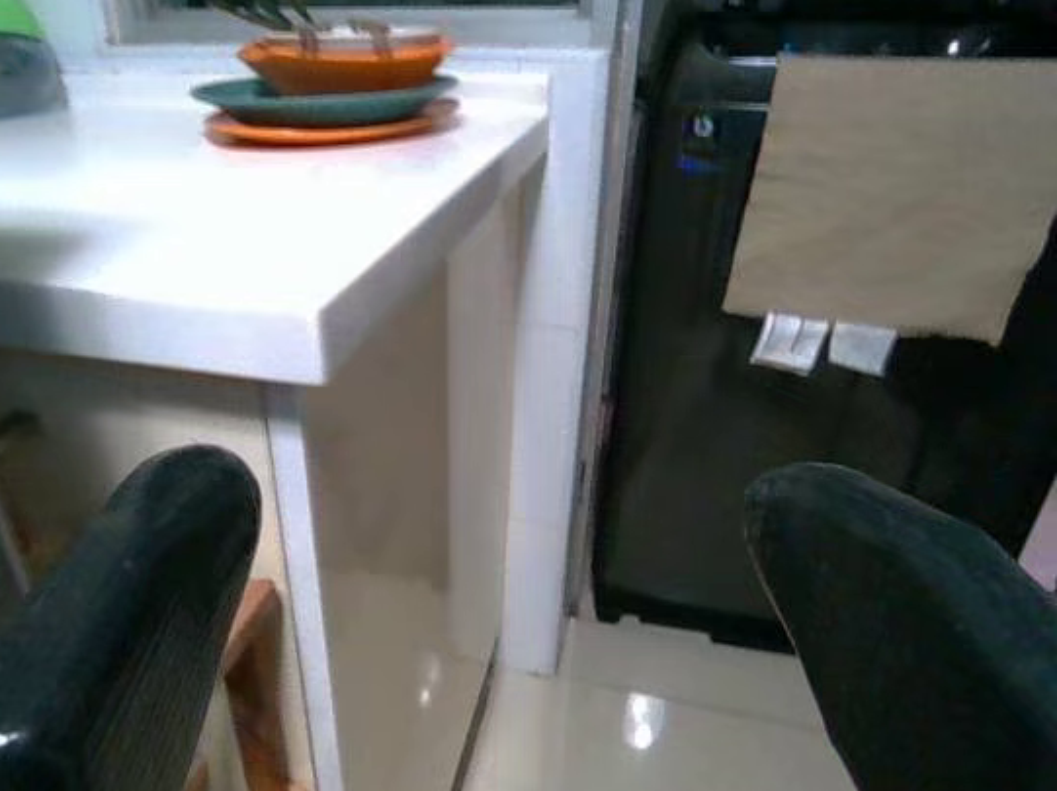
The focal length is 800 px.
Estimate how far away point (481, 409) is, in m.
0.78
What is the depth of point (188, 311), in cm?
33.3
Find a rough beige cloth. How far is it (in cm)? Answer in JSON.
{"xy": [901, 184], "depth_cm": 83.2}
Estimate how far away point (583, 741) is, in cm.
104.6
